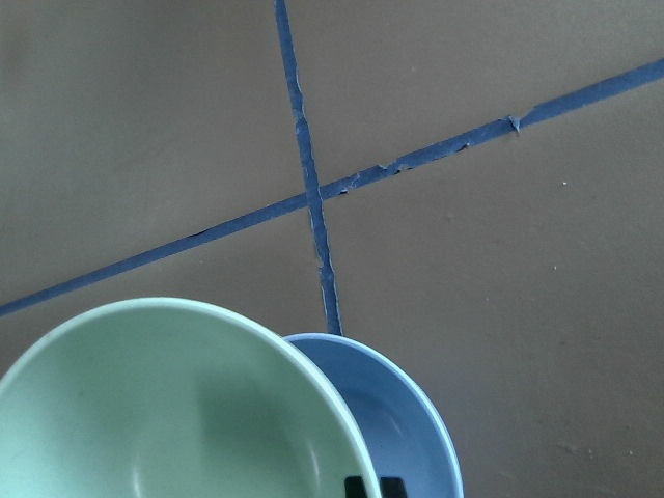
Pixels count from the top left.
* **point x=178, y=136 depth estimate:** 15.2 inches
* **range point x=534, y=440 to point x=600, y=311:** 2.8 inches
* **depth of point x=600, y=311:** 9.1 inches
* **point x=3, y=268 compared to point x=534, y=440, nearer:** Point x=534, y=440
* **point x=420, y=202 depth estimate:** 11.1 inches
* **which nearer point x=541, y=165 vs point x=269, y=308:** Point x=541, y=165
